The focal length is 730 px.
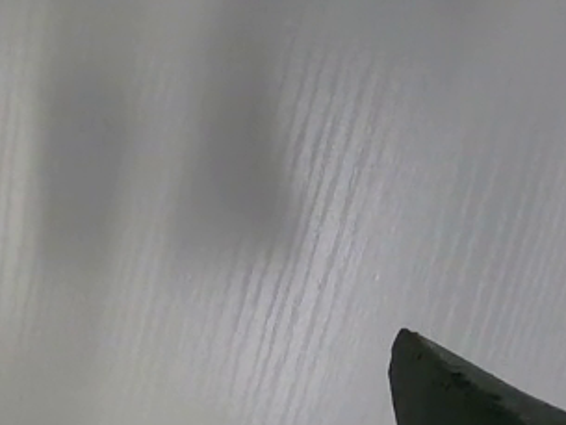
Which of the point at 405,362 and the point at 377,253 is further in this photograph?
the point at 377,253

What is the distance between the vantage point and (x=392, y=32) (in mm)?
212

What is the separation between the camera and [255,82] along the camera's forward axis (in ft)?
0.69

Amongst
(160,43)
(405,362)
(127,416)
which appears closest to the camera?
(405,362)

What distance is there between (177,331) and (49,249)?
47mm

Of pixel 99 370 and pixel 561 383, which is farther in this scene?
pixel 561 383

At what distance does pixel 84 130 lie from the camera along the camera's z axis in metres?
0.20

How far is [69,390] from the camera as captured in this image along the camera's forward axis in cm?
22.2

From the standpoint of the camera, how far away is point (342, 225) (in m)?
0.22

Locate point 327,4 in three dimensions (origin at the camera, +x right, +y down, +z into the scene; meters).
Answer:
(0.012, -0.057, 0.208)

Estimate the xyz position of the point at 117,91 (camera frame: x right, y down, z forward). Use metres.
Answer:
(-0.047, -0.034, 0.203)

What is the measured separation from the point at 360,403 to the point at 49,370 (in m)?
0.10

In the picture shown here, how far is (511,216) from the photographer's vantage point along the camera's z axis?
0.23m

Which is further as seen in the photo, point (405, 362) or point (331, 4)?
point (331, 4)

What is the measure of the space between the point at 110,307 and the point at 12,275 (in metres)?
0.03

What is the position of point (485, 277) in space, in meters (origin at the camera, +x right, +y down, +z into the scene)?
(0.062, 0.020, 0.234)

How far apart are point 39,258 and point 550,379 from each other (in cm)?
16.9

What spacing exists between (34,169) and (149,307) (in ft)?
0.18

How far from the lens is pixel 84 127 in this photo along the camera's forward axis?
0.670 ft

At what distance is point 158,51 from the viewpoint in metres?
0.20

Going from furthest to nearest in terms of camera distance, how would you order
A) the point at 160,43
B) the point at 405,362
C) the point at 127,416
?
1. the point at 127,416
2. the point at 160,43
3. the point at 405,362

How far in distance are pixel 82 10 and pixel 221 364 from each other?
114 mm

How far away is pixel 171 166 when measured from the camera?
211mm
